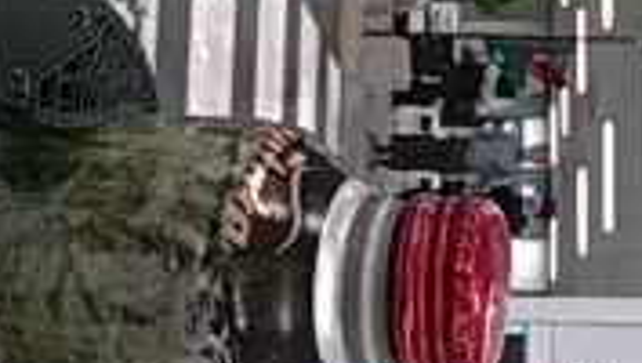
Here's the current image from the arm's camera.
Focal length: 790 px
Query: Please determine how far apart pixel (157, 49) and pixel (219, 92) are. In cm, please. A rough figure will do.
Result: Somewhere around 70 centimeters.
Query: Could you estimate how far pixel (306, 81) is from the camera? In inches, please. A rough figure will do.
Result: Roughly 217 inches.
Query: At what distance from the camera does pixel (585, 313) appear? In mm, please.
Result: Estimated at 488 millimeters.
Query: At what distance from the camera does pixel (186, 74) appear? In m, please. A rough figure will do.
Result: It's 3.44 meters away.
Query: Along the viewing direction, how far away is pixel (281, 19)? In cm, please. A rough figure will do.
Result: The depth is 494 centimeters.
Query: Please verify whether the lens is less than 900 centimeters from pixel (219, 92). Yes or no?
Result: yes
